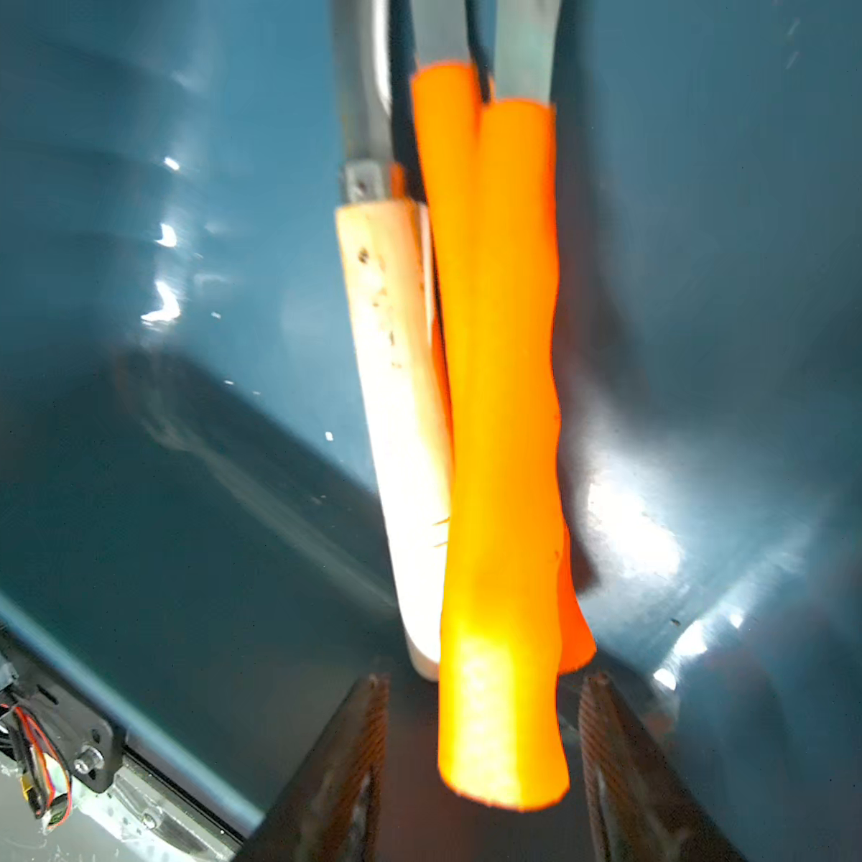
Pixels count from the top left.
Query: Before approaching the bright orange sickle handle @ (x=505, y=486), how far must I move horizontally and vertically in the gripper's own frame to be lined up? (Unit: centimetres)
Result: 0.6 centimetres right; 2.8 centimetres up
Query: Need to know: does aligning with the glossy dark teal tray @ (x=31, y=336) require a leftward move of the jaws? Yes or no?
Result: yes
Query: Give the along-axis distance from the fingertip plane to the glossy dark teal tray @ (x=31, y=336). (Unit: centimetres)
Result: approx. 7.9 centimetres
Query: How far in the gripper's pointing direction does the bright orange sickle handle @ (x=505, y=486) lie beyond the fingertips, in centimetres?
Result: approx. 3.0 centimetres
